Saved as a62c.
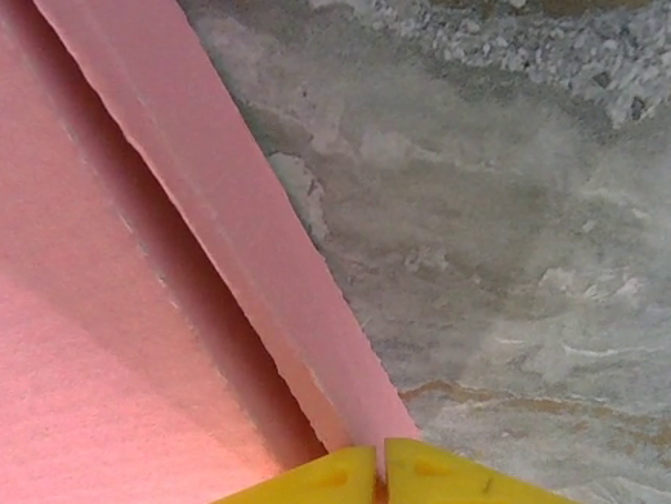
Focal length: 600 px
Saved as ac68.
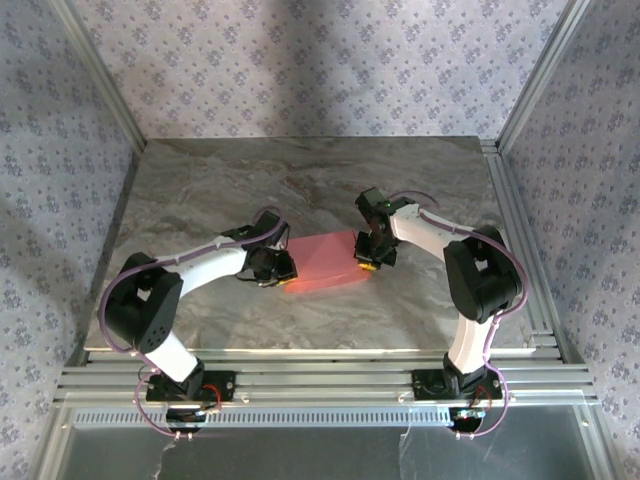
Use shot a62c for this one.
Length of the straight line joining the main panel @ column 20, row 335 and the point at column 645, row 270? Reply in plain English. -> Just about 12.7 centimeters.
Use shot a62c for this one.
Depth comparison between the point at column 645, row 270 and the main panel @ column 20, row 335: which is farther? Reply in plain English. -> The farther one is the main panel @ column 20, row 335.
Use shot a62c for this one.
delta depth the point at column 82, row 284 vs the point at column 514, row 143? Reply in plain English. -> Just about 3.0 centimeters.
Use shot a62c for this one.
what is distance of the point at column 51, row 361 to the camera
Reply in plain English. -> 13.6 centimeters.
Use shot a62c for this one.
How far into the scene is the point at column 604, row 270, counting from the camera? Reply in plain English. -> About 9.7 centimeters.
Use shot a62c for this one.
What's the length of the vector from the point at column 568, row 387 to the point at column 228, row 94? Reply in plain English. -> Looks like 8.1 centimeters.
